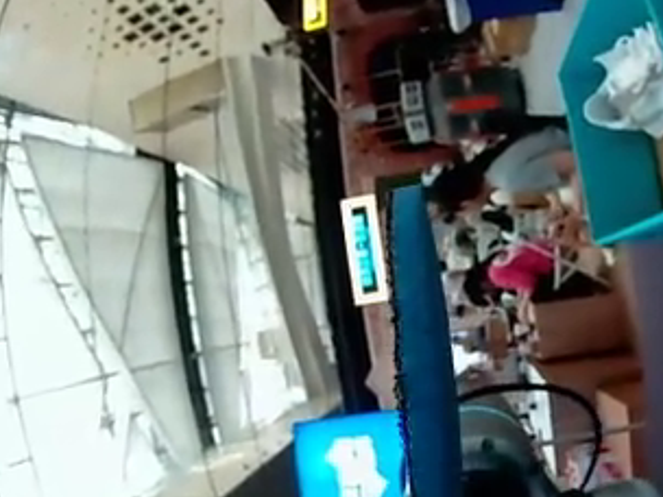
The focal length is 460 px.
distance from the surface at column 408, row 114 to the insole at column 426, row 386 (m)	5.64
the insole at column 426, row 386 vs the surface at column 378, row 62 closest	insole at column 426, row 386
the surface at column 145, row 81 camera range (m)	5.83
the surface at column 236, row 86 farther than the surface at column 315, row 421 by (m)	4.80
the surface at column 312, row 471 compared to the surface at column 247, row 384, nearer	surface at column 312, row 471
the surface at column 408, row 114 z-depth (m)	5.40
